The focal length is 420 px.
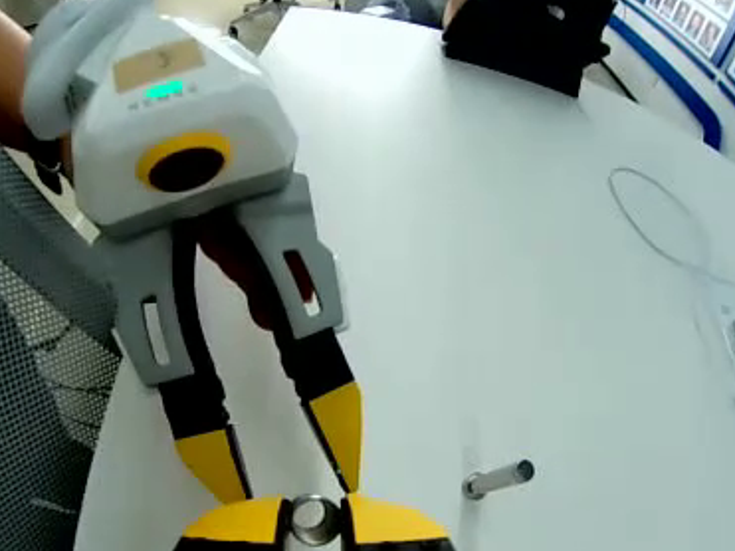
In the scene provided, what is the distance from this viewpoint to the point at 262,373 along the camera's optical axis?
0.237 metres

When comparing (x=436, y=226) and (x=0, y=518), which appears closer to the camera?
(x=0, y=518)

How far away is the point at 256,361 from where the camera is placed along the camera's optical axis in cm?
24.0

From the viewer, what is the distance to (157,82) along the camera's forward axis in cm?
9.0

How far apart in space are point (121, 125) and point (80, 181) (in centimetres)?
2.4

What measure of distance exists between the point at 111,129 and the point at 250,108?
0.120 feet

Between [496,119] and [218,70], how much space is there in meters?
0.432

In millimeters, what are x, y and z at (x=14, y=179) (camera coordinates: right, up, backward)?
(-178, 54, -154)

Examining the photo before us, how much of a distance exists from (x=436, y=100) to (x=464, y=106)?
0.113 feet

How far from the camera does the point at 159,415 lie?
20.8 cm

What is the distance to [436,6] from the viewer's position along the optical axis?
3.533 feet

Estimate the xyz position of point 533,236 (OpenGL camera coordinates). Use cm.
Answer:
(14.9, 3.5, -35.1)

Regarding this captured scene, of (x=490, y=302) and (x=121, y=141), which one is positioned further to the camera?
(x=490, y=302)

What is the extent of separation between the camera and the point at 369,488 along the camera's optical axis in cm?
20.9

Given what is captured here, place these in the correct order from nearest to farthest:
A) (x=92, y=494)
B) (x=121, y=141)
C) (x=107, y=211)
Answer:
(x=121, y=141) < (x=107, y=211) < (x=92, y=494)

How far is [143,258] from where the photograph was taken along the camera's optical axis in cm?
13.9

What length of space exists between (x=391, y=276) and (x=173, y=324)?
0.590 feet

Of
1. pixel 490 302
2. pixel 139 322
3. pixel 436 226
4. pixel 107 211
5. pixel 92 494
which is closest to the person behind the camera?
pixel 107 211

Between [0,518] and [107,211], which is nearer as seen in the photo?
[107,211]

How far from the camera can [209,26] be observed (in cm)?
210.2

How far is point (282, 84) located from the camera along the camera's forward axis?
0.423m

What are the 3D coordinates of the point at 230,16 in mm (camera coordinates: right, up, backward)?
(-816, 1684, -2210)

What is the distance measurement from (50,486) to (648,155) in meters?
0.795
